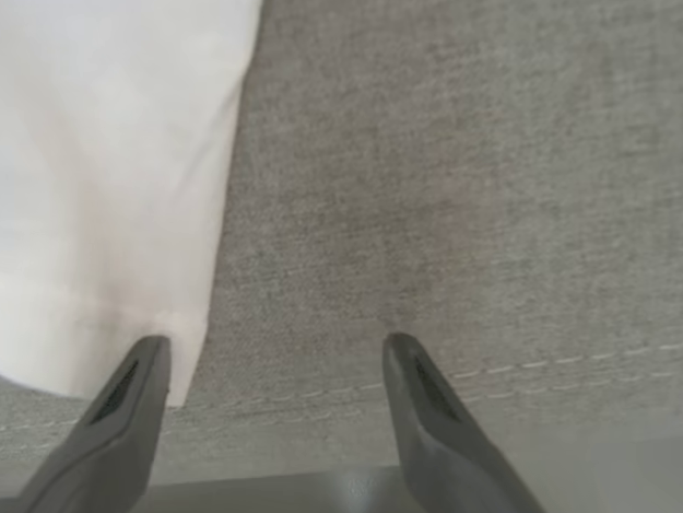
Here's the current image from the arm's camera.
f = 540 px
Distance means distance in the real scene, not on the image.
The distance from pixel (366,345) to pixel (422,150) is 3.8 cm.
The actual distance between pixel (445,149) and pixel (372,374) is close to 4.5 cm.
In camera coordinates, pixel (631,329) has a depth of 10.1 cm.
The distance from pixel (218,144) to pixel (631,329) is 8.0 cm.
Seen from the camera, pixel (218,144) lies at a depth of 8.8 cm.
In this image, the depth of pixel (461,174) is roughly 9.0 cm.
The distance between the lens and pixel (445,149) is 8.9 cm.
